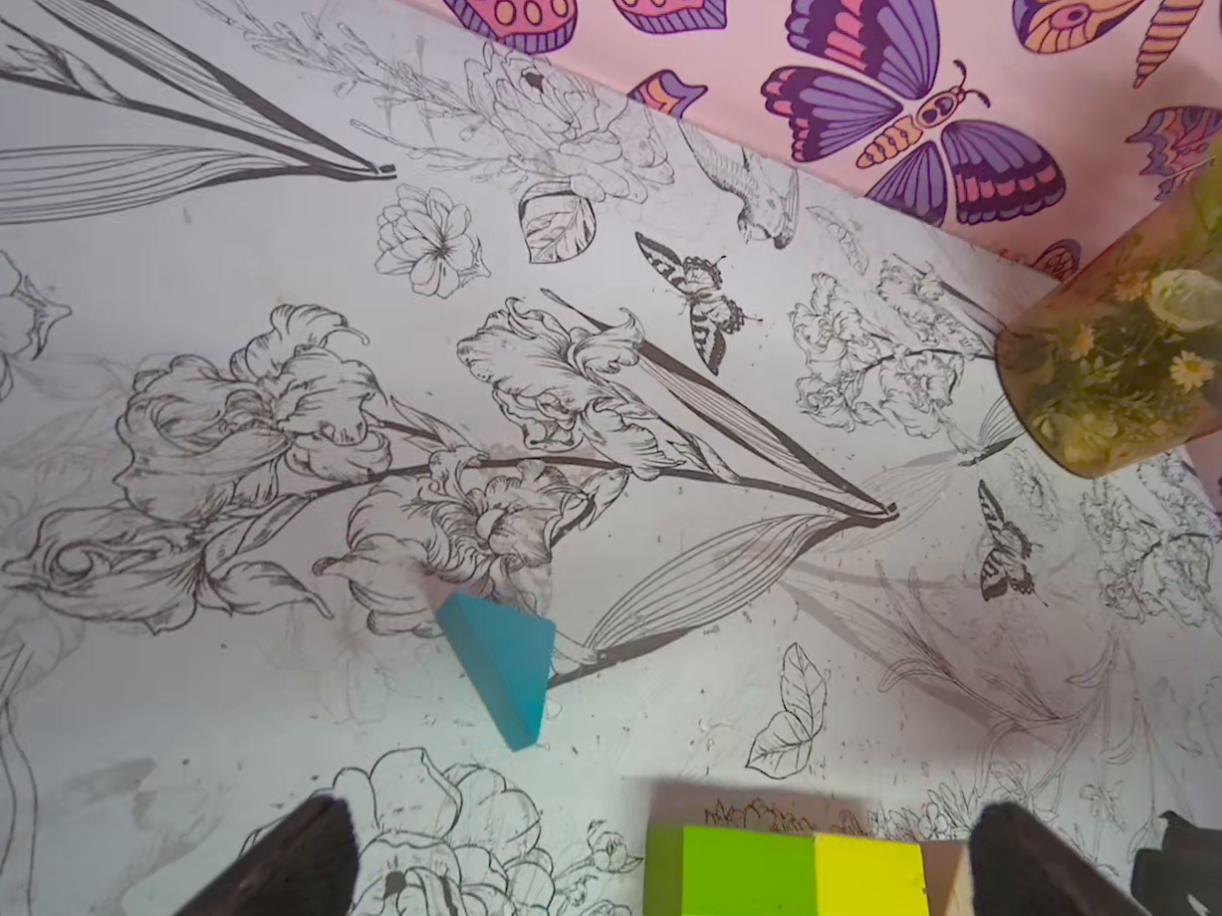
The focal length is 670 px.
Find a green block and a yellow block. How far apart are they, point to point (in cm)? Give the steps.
Green block: pixel (723, 875), depth ≈ 24.7 cm
Yellow block: pixel (869, 875), depth ≈ 27.6 cm
Difference in the image plane ≈ 6.5 cm
Depth difference = 27.6 - 24.7 = 2.9 cm
Distance = √(difference in the image plane² + depth difference²) = √(6.5² + 2.9²) = 7.1 cm
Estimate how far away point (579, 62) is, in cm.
47.6
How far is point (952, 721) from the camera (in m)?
0.376
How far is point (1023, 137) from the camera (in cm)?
58.9
